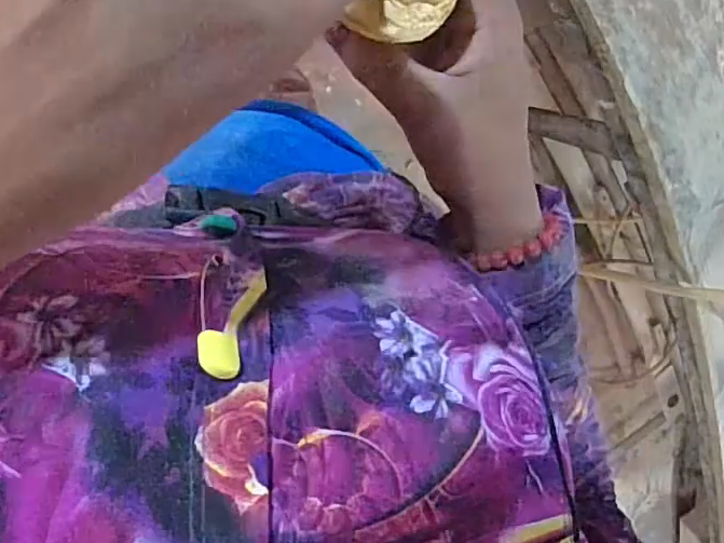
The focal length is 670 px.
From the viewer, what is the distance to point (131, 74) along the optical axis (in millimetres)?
117

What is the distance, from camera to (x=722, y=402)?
600 millimetres

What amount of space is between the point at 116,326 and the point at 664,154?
18.30 inches

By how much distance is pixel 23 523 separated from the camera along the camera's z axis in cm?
14.6

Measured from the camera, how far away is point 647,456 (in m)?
1.70

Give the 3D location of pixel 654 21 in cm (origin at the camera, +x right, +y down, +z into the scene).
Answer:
(24.8, -19.3, 47.3)

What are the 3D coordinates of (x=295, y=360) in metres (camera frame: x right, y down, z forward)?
(-0.020, 0.027, 0.199)

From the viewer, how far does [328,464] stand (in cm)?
18.1

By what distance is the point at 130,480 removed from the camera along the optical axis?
0.16 m

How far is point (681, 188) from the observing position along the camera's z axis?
1.687 feet

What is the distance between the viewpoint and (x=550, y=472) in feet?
0.69

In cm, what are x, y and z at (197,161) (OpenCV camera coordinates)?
(-7.8, -5.4, 31.4)

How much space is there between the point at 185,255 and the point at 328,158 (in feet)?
0.51

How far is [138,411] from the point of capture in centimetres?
17.4
